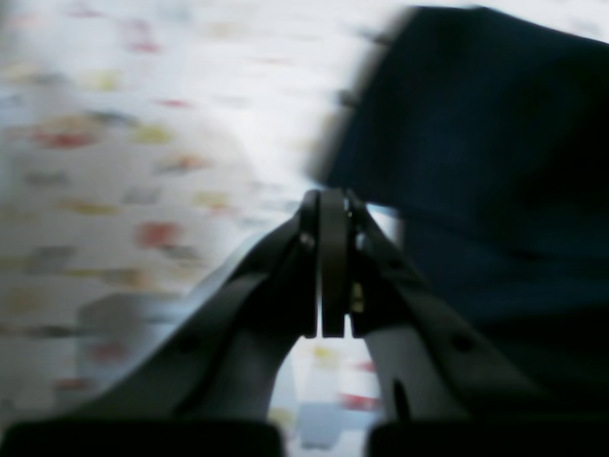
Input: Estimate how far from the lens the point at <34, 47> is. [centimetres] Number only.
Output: 17.3
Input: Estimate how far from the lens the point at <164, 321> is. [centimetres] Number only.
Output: 17.0
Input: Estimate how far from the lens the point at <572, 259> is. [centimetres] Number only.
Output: 16.1
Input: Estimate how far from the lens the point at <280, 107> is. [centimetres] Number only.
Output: 17.5
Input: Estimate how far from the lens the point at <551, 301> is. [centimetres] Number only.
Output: 16.0
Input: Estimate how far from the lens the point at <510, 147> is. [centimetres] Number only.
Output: 17.4
